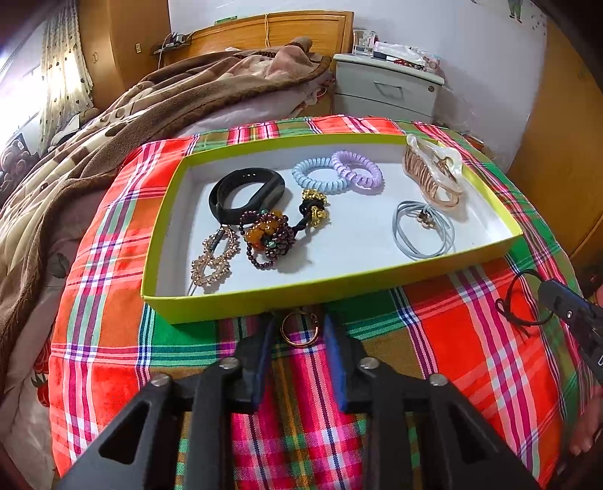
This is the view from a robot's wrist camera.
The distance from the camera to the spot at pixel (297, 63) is 23 inches.
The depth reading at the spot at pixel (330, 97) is 29 inches.
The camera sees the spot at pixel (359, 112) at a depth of 29 inches.
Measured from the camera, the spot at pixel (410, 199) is 7 inches away.
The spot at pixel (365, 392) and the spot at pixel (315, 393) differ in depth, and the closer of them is the spot at pixel (365, 392).
